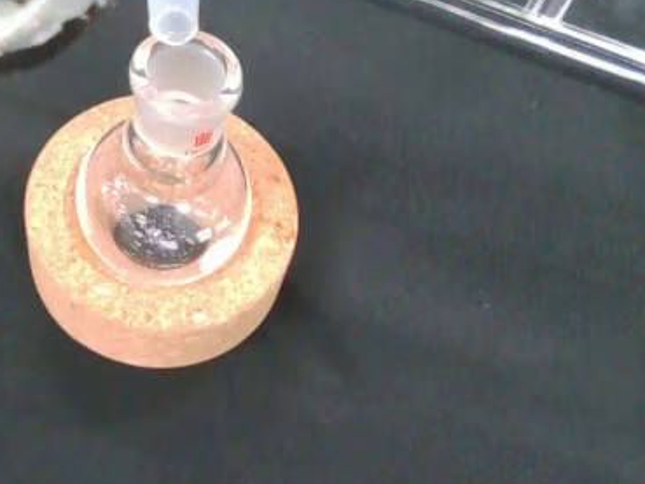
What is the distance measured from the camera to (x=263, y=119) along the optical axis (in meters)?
0.366

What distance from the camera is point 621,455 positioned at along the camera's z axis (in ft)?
1.092

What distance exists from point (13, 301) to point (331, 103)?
13.0 centimetres

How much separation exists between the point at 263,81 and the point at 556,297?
0.404 feet

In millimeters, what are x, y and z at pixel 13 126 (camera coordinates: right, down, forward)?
(-100, -38, 344)

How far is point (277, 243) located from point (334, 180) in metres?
0.056

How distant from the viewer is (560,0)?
41.6 centimetres

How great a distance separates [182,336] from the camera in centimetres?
29.7

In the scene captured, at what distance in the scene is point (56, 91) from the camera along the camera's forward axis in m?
0.354

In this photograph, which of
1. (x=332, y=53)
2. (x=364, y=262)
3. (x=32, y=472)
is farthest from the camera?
(x=332, y=53)

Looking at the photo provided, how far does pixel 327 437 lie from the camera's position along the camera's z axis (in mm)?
315

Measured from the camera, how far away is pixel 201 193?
0.950 feet

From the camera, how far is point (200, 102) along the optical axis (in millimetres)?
256

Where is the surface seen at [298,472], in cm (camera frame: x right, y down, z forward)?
(-0.7, 6.8, 30.9)

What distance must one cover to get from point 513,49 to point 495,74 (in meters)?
0.014

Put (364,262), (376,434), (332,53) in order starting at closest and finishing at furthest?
(376,434) → (364,262) → (332,53)

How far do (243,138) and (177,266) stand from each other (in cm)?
4.9

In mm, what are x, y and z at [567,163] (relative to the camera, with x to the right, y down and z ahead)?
(85, -27, 383)

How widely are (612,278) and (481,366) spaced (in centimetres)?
5.9

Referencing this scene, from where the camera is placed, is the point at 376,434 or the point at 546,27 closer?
the point at 376,434

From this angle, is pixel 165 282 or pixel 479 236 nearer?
pixel 165 282

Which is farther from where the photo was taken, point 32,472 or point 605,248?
point 605,248

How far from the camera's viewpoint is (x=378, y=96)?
14.96 inches
